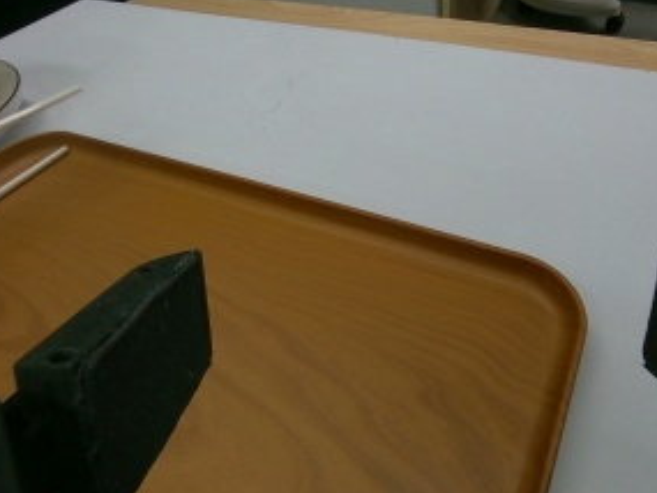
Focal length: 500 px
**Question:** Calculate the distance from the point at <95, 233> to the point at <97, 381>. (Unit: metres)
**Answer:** 0.255 metres.

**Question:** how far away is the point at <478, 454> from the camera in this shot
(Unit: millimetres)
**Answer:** 177 millimetres.

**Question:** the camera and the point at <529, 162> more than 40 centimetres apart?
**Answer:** No.

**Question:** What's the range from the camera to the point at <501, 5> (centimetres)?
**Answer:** 168.7 centimetres.

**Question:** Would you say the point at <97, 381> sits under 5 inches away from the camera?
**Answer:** Yes.

